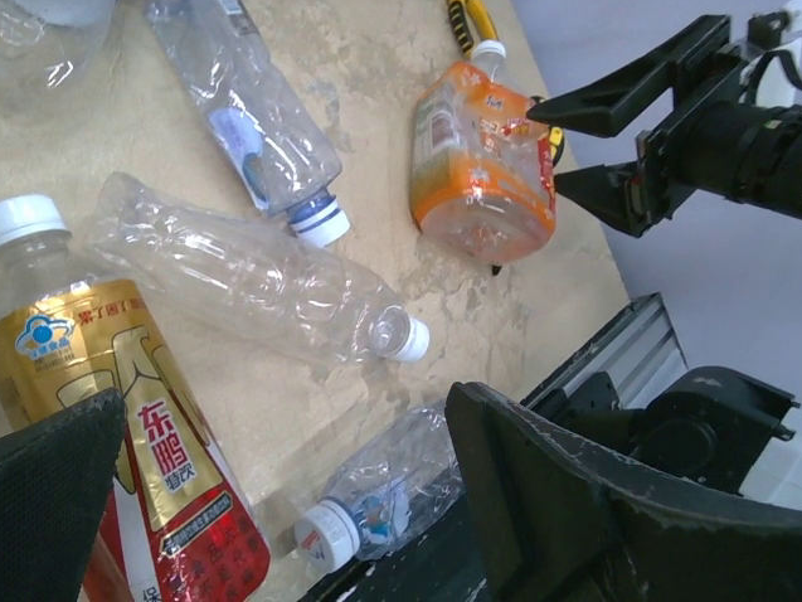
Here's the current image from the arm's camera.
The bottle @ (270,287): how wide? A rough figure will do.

Approximately 6 centimetres

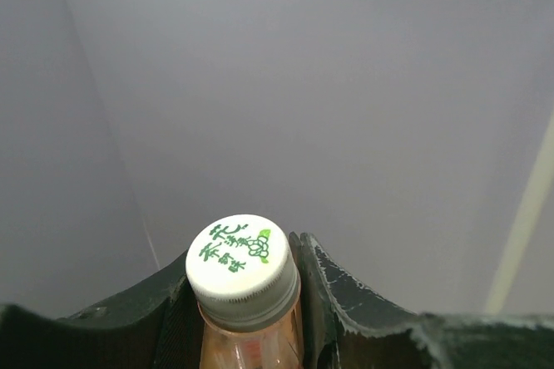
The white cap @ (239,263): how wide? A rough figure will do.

Approximately 3 centimetres

